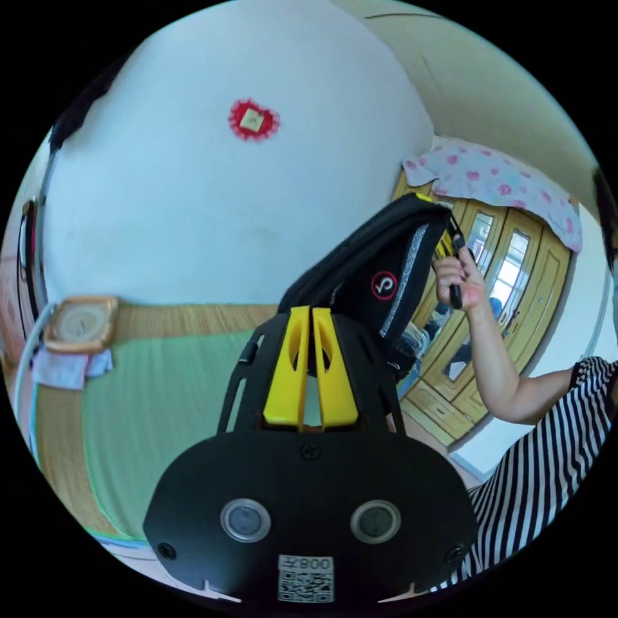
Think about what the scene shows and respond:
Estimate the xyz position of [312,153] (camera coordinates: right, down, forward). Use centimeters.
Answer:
(0.4, -102.7, 87.8)

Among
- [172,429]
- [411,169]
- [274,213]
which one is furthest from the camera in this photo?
[411,169]

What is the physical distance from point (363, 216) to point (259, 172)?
1.06m

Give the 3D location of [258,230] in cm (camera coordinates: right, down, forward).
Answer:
(-32.2, -51.0, 99.6)

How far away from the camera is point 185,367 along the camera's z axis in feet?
1.98

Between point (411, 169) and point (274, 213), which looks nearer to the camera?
point (274, 213)

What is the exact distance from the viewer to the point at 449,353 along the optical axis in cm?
137.6

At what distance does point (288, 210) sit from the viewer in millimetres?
1037

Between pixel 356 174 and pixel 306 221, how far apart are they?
61.5 centimetres

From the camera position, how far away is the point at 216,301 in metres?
1.06

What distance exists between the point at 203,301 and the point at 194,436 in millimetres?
806

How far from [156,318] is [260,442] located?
3.352ft

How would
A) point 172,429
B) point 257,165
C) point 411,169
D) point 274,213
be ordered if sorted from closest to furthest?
point 172,429
point 257,165
point 274,213
point 411,169

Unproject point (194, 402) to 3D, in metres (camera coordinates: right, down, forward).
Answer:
(-0.410, 0.301, 0.509)

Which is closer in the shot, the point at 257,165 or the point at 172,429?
the point at 172,429

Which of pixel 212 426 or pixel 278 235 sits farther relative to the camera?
pixel 278 235

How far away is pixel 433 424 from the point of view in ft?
4.71

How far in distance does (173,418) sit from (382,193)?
7.134 ft

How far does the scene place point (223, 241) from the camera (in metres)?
0.90

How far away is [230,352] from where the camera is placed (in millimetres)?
791

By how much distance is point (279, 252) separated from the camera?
1179 mm

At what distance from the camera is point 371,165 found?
3.883 ft

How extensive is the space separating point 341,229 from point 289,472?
161.9cm
